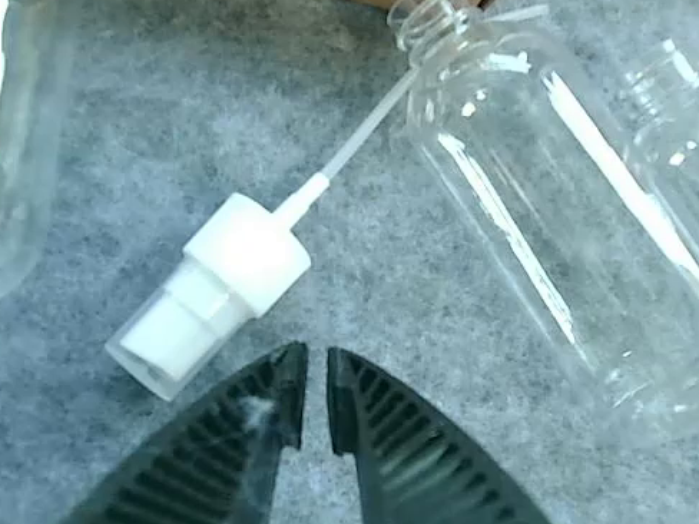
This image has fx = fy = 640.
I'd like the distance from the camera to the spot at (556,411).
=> The camera is 15.3 cm from the spot at (556,411).
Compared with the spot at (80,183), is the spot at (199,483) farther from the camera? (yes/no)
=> No
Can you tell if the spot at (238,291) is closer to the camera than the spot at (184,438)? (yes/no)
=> No
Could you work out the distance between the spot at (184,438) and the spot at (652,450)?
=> It comes to 11.6 cm.
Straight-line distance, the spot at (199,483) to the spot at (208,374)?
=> Approximately 5.0 cm.
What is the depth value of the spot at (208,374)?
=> 13.8 cm.
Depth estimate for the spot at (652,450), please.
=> That's 15.7 cm.
